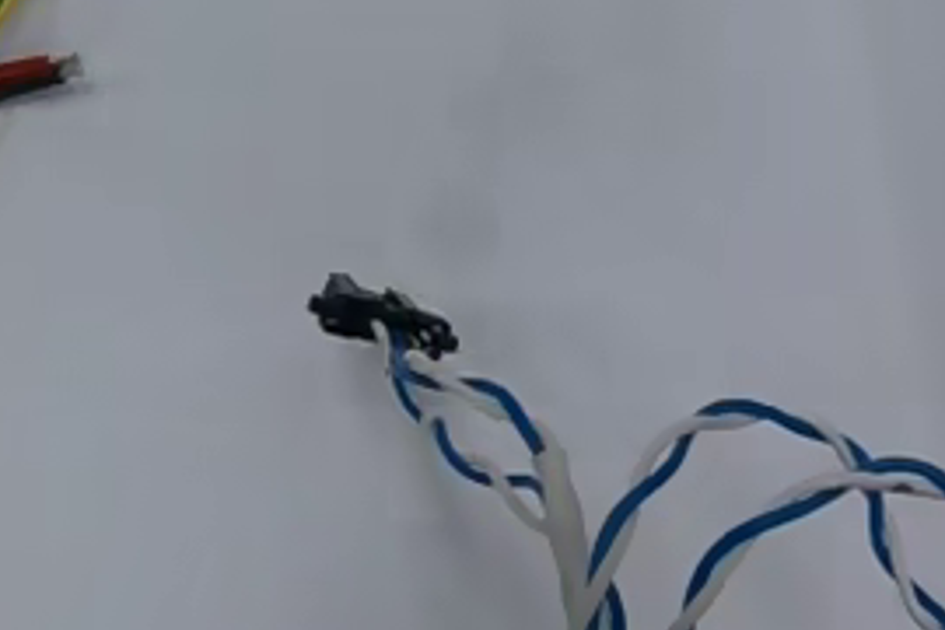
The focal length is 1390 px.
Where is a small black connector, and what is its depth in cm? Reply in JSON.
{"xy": [344, 306], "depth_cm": 15.8}
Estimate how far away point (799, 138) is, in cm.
15.3
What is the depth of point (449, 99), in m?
0.154
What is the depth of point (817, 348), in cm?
15.7
